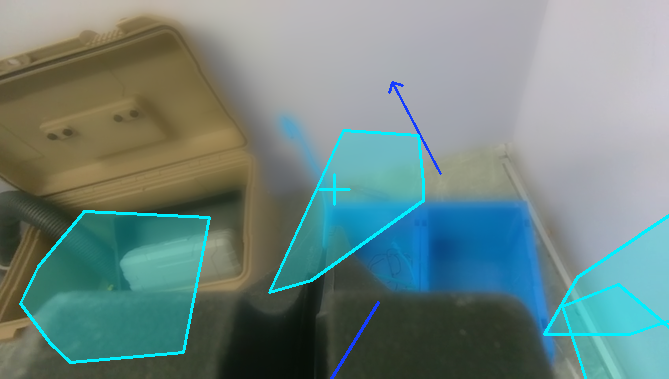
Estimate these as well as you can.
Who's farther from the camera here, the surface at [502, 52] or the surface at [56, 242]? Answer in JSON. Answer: {"estimate": "surface at [56, 242]"}
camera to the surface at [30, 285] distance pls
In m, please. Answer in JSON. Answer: {"estimate_m": 0.584}
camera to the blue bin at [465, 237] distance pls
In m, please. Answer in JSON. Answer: {"estimate_m": 0.579}
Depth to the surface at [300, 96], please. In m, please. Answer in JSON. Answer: {"estimate_m": 0.556}
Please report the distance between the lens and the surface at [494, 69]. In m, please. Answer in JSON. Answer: {"estimate_m": 0.544}
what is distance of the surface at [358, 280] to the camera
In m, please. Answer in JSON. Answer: {"estimate_m": 0.084}
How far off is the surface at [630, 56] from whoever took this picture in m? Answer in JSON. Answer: {"estimate_m": 0.345}
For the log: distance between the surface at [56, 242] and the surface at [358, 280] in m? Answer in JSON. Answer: {"estimate_m": 0.783}
